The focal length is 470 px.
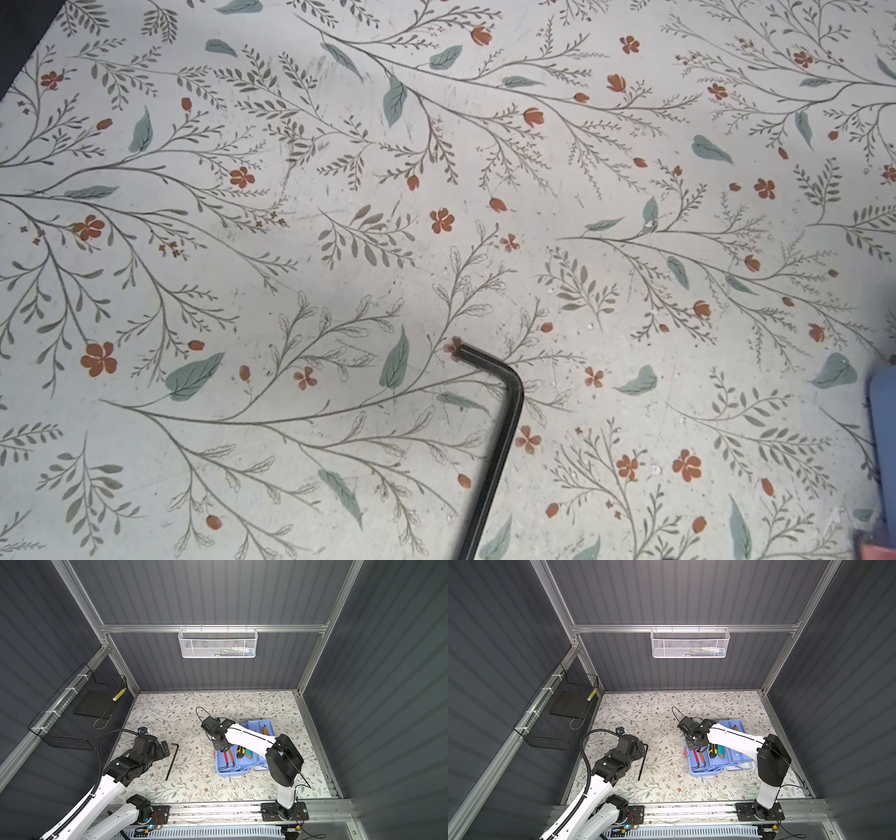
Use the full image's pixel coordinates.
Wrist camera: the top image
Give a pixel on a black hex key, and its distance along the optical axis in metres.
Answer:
(482, 505), 0.240 metres

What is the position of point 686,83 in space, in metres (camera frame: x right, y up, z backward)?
(0.180, 0.138, -0.381)

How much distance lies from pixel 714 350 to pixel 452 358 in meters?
0.165

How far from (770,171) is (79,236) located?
0.460 meters

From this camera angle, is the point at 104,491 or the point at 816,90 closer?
the point at 104,491

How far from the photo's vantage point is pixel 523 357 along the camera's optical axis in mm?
279

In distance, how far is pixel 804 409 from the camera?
0.966 ft

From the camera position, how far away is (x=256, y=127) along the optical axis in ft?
1.014

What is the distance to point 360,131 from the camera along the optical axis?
1.051 feet

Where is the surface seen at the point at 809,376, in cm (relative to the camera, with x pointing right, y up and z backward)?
(22.6, -5.7, -30.3)

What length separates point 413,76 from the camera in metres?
0.344

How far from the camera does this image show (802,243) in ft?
1.120

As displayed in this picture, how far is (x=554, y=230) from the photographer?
314 mm

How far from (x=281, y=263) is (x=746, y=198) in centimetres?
31.9

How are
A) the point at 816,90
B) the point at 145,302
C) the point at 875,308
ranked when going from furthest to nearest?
the point at 816,90
the point at 875,308
the point at 145,302

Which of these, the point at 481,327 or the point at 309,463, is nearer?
the point at 309,463

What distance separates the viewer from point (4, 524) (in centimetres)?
20.5

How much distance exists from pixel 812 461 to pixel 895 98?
30.3 cm
